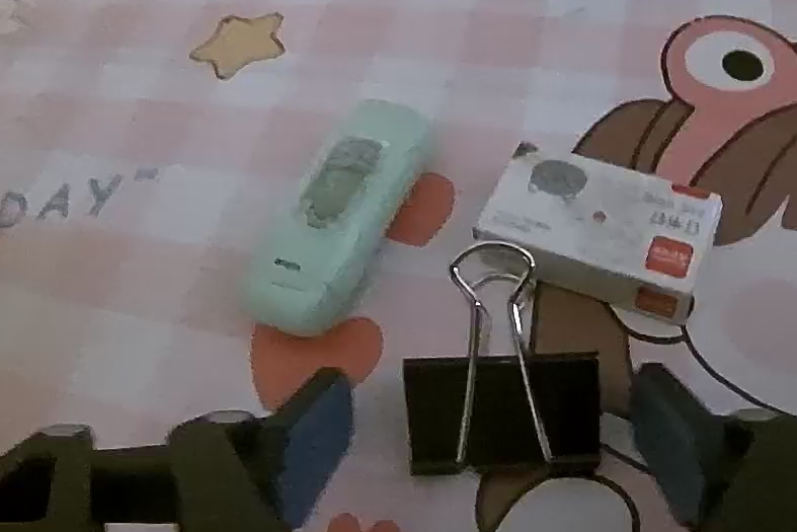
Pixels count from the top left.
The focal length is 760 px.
(1) Is the width of the small white box at <609, 233> under 70 mm? Yes or no?
Solution: yes
(2) Horizontal centring check: should the small white box at <609, 233> move left or right, with the camera held still?
Solution: left
